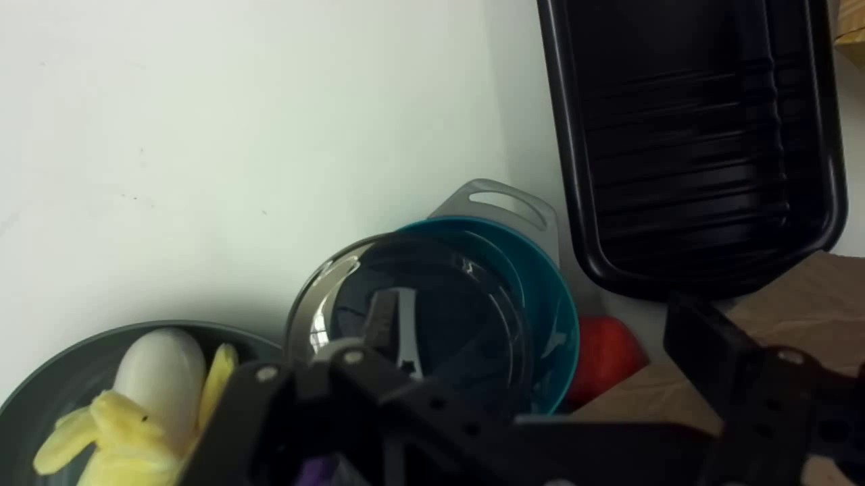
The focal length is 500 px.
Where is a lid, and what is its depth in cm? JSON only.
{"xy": [457, 338], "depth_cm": 21.6}
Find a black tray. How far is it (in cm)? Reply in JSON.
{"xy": [692, 82], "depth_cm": 29.5}
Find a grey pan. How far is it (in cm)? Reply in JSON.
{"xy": [61, 387], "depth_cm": 29.6}
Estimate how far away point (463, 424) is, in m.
0.087
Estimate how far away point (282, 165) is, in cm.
30.2
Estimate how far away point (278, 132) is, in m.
0.300
